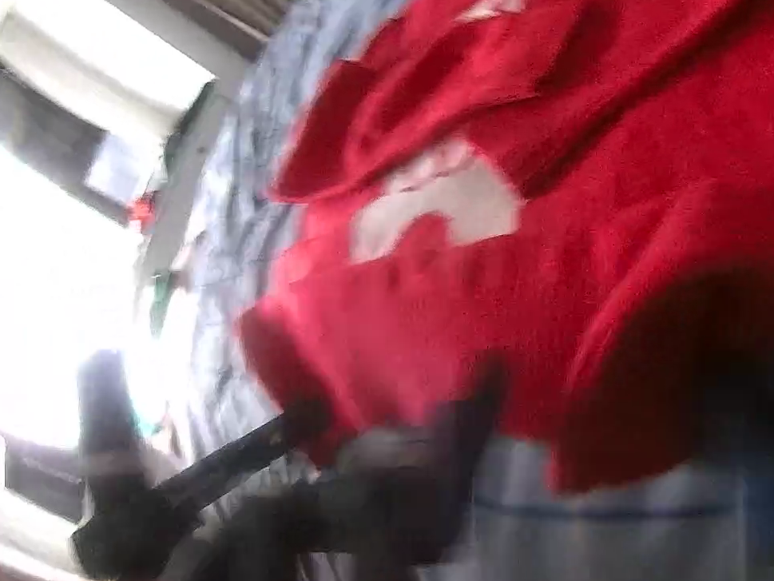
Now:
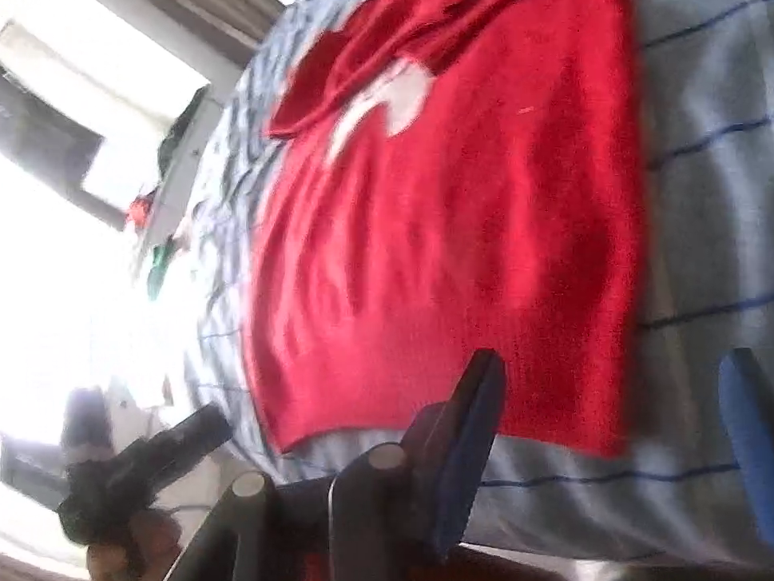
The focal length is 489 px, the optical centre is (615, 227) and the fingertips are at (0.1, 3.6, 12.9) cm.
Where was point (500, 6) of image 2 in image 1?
[633, 98]
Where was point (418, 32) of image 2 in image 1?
[487, 108]
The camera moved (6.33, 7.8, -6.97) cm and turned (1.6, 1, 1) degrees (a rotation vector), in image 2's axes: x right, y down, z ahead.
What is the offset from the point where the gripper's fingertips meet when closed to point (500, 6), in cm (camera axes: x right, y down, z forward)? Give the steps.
Match in image 1: (633, 98)
Lens distortion: too large to triangulate
Depth by eye ≈ 24.1 cm
Right of the camera ≈ -6.2 cm
Down from the camera ≈ -12.0 cm
From the fingertips = (right, down, depth) - fingertips = (-6.2, -12.0, 24.1) - (0.1, 3.6, 12.9) = (-6.3, -15.6, 11.2) cm
Between the fingers? no
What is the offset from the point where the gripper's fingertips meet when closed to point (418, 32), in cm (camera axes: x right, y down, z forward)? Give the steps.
Match in image 1: (487, 108)
Lens distortion: too large to triangulate
Depth by eye ≈ 27.6 cm
Right of the camera ≈ -12.5 cm
Down from the camera ≈ -12.4 cm
From the fingertips = (right, down, depth) - fingertips = (-12.5, -12.4, 27.6) - (0.1, 3.6, 12.9) = (-12.6, -16.0, 14.7) cm
Between the fingers? no
